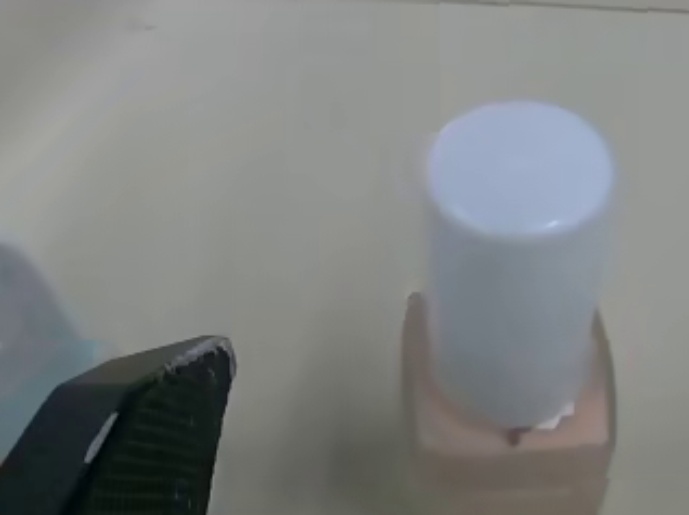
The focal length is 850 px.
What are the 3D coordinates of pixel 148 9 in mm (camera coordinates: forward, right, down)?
(325, -71, -90)

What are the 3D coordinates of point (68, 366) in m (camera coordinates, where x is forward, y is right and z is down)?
(0.150, -0.047, 0.019)

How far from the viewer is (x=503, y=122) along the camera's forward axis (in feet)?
0.37

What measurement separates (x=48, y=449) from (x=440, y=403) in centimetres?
7.6

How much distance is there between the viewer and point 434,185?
4.25 inches

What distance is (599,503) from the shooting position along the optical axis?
5.57 inches

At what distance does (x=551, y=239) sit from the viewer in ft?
0.34

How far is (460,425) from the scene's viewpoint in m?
0.13

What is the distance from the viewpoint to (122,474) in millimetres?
71

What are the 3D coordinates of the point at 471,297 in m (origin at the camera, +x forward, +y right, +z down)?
(0.112, 0.017, 0.005)

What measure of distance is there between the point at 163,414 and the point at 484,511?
0.08 m

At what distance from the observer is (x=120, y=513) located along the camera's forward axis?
0.07 metres

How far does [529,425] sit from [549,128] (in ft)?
0.16

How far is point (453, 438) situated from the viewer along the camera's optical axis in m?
0.13

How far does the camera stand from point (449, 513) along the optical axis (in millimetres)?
145
